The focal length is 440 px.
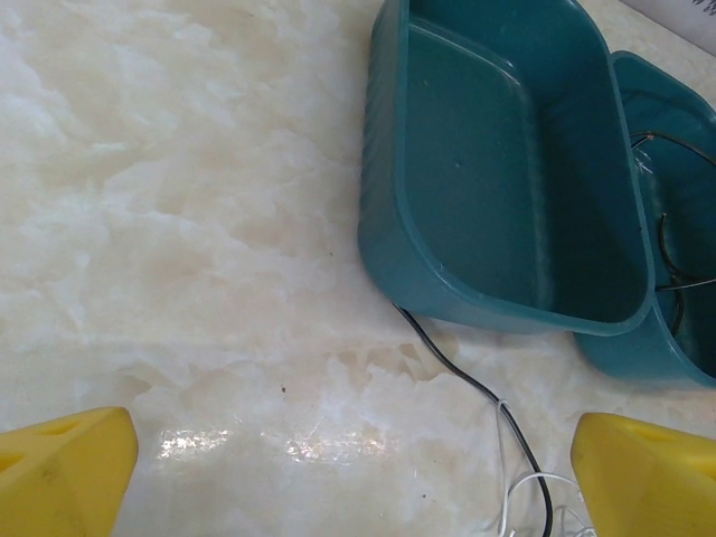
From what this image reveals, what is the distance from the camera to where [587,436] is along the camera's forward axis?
0.293 ft

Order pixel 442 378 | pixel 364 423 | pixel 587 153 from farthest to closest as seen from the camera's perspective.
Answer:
pixel 587 153, pixel 442 378, pixel 364 423

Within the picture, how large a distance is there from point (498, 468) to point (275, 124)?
225 millimetres

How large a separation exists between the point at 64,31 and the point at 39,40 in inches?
0.48

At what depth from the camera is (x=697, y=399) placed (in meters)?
0.340

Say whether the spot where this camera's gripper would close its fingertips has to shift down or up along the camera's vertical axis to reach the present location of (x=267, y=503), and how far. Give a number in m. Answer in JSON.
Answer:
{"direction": "down", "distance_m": 0.062}

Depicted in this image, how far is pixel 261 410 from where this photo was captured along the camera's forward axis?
193 millimetres

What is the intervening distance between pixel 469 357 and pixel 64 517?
0.215m

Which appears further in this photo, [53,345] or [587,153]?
[587,153]

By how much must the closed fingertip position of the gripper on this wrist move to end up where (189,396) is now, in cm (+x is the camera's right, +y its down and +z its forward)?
(-6.8, 1.7, 8.8)

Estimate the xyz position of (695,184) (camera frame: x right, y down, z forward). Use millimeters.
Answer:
(296, -76, 373)

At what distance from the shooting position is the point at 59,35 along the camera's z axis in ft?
0.670

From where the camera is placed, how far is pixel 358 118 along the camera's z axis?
0.272 metres

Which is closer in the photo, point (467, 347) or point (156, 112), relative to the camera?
point (156, 112)

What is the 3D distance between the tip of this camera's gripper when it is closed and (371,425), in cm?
12.7

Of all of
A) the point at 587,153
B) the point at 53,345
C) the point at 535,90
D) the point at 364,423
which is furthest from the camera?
the point at 535,90

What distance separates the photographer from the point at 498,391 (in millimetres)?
255

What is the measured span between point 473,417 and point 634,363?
0.106 m

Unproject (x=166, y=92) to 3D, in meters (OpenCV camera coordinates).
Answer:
(-0.093, -0.090, 0.220)

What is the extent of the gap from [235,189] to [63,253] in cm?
8.1

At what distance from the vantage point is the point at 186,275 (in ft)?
0.645

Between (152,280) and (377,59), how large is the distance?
0.577ft

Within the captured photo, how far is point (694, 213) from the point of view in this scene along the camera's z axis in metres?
0.370

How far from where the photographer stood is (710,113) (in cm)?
35.9

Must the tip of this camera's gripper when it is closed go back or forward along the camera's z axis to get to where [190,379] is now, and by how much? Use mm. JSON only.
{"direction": "forward", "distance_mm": 91}

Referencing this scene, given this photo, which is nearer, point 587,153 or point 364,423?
point 364,423

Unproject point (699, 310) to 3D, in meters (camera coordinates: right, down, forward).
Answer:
(0.280, 0.031, 0.349)
